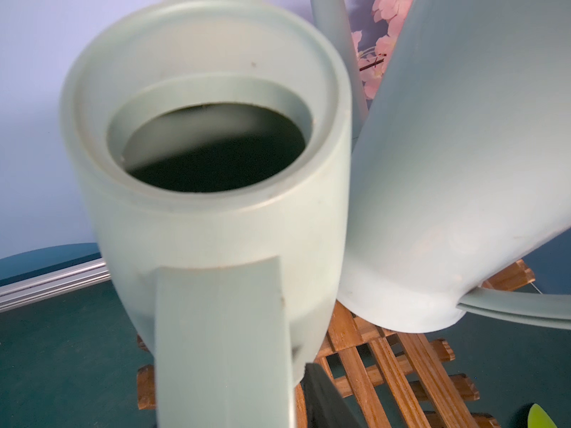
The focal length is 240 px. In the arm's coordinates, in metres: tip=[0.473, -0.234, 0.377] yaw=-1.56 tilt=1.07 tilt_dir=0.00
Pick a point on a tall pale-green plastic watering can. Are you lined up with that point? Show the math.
Tall pale-green plastic watering can: at (474, 173)
Spot straight below the gripper: (254, 391)
Error right in the image ≈ 0.078 m
Error up in the image ≈ 0.051 m
Image right, in the arm's axes = (cos(yaw), sin(yaw)) = (cos(-1.56), sin(-1.56)) = (0.011, -1.000)
Image up, in the arm's axes = (-sin(yaw), cos(yaw)) = (1.000, 0.011)
Move = error right × image right + error up × image up = 0.078 × (0.011, -1.000) + 0.051 × (1.000, 0.011) = (0.052, -0.077) m
Goal = tip + move = (0.473, -0.234) + (0.052, -0.077) = (0.525, -0.311) m
Length of the move = √(0.052² + (-0.077)²) = 0.093 m
Lined up (within 0.02 m)? 0.093 ≥ 0.02, so no
